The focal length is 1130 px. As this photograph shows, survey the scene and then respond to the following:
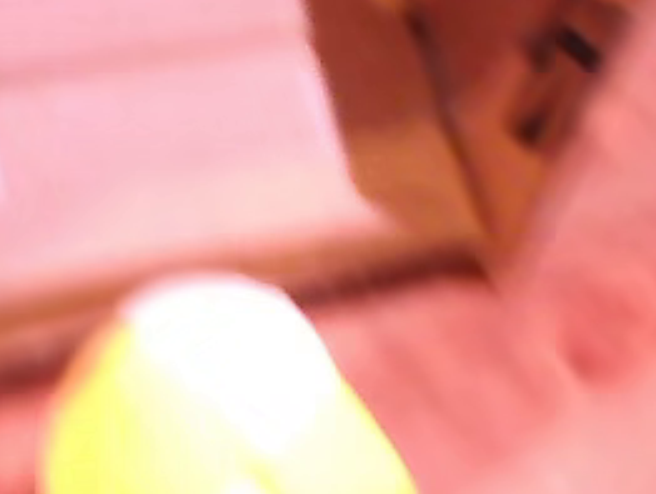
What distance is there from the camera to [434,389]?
0.758 ft

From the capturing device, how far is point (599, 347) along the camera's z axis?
0.252m

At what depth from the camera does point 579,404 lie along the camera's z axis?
0.780ft

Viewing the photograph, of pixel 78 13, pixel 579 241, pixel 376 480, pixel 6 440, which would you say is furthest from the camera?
pixel 579 241

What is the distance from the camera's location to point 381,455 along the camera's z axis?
0.166 m

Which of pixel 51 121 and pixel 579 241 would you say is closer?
pixel 51 121

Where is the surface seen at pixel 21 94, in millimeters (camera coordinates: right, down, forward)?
(-59, -29, 218)

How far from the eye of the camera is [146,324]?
0.165 meters

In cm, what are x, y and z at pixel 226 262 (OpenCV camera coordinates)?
(-2.1, 0.3, 22.9)

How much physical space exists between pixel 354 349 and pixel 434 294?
27 millimetres

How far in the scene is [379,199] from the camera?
0.246 m

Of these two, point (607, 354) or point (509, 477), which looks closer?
point (509, 477)

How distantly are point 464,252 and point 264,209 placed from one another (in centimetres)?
5.0

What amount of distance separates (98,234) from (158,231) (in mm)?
12

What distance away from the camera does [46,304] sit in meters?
0.210

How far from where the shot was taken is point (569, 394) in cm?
23.9

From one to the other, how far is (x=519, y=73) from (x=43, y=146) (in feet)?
0.319
